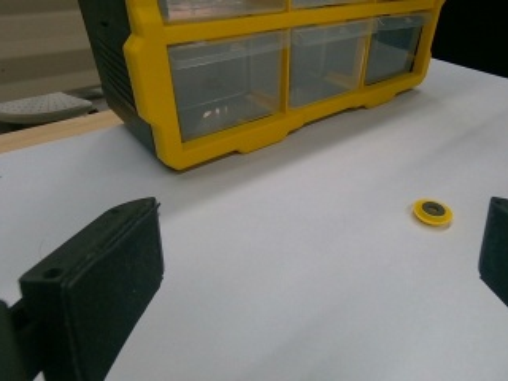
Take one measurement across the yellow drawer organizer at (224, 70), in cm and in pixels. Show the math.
Real size ≈ 39.0 cm
Edges: (103, 84), (416, 84)
Apparent size = 416 - 103 = 313 px
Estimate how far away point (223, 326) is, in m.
0.19
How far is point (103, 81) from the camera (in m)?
0.35
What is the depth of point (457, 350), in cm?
18.0
